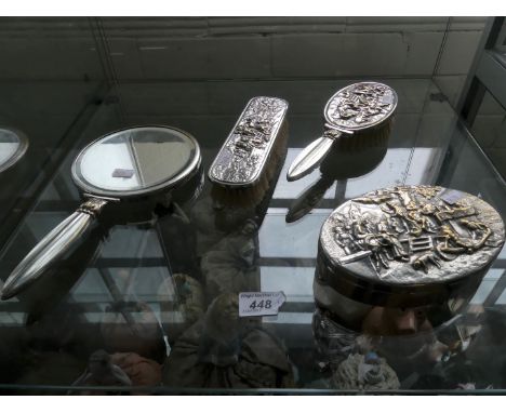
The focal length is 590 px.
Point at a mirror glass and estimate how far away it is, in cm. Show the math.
Position in the image: (135, 159)
Edges: (75, 171), (196, 148)
Apparent size = √((196 - 75)² + (171 - 148)²) = 123 px
True size ≈ 12.1 cm
Depth = focal length × true size / apparent size = 590 × 12.1 / 123 = 58.0 cm
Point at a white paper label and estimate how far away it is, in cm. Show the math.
Position in the image: (261, 304)
Edges: (239, 306), (285, 300)
Apparent size = √((285 - 239)² + (306 - 300)²) = 46 px
True size ≈ 3.8 cm
Depth = focal length × true size / apparent size = 590 × 3.8 / 46 = 48.7 cm
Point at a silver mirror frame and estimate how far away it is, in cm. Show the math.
Position in the image: (144, 190)
Edges: (72, 180), (200, 158)
Apparent size = √((200 - 72)² + (180 - 158)²) = 130 px
True size ≈ 12.0 cm
Depth = focal length × true size / apparent size = 590 × 12.0 / 130 = 54.5 cm
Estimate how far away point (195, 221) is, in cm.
54.8
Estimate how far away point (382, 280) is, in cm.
45.1
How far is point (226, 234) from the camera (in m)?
0.536
